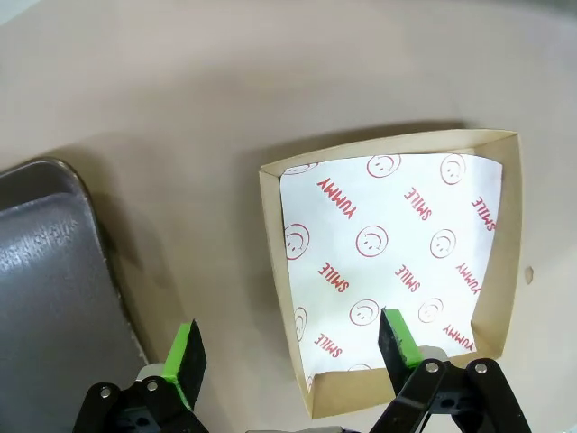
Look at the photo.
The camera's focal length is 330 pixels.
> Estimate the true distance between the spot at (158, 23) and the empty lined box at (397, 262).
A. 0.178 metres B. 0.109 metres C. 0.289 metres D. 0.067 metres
A
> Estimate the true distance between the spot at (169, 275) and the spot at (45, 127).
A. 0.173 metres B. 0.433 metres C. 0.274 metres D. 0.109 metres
D
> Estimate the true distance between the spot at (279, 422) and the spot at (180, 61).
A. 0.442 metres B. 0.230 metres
B
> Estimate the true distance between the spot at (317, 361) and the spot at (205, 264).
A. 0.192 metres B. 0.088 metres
B
